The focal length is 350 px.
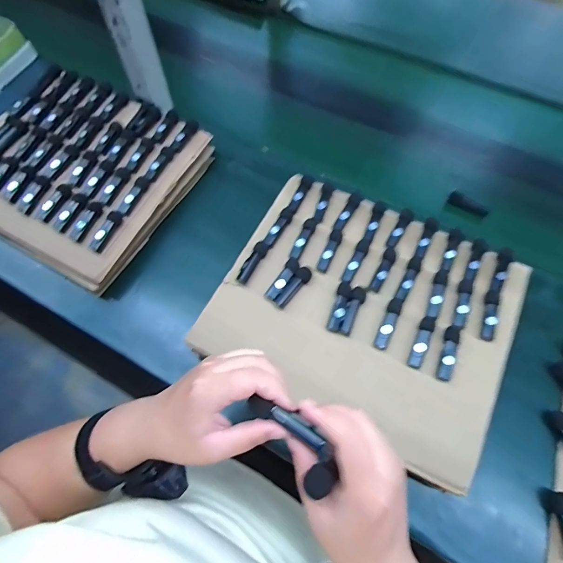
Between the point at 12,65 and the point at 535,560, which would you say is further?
the point at 12,65

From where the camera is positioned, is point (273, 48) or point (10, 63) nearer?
point (10, 63)

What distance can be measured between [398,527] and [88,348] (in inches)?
47.50

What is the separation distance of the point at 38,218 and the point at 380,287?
0.490m

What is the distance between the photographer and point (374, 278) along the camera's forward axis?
0.446 m

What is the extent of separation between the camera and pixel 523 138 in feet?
3.338

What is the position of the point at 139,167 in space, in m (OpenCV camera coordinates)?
(-0.218, -0.175, 0.533)

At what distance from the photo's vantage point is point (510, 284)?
441 mm

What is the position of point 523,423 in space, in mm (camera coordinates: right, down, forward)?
(291, 171, 417)

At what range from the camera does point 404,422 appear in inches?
14.63

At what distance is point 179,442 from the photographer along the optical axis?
10.16 inches

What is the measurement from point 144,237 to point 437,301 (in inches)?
16.59

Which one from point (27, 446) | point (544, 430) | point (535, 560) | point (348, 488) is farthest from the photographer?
point (544, 430)

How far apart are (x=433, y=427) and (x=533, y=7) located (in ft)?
3.701

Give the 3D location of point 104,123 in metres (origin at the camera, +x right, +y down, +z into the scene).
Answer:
(-0.290, -0.260, 0.569)

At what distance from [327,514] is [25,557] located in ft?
0.623

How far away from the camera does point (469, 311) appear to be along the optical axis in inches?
16.59

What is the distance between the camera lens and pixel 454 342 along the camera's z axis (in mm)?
412

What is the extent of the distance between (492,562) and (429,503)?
80 mm

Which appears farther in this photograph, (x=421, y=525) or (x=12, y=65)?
(x=12, y=65)

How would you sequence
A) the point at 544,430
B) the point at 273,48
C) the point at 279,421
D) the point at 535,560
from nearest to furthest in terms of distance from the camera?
the point at 279,421
the point at 535,560
the point at 544,430
the point at 273,48

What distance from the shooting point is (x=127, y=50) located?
20.73 inches

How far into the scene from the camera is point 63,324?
1.170 meters
